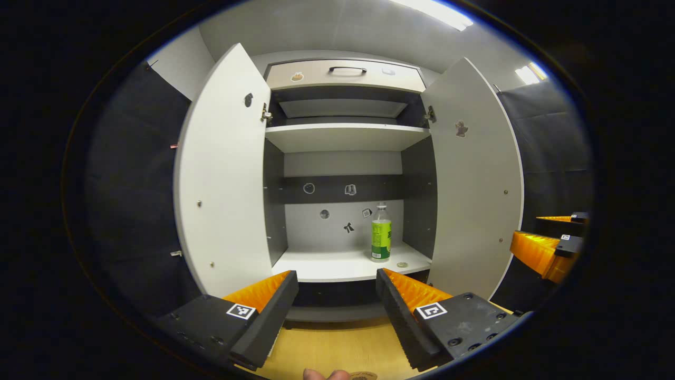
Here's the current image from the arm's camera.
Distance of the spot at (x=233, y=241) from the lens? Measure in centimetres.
The camera is 24.5 centimetres from the spot at (x=233, y=241).
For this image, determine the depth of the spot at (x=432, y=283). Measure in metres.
Looks like 0.383 metres.
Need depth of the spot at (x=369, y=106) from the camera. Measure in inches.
The camera is 22.4 inches from the spot at (x=369, y=106).
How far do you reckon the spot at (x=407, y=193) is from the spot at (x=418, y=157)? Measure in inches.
Somewhere around 7.3 inches.
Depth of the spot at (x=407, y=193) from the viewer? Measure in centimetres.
Approximately 65.4 centimetres.
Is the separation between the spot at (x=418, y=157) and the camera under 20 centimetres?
No
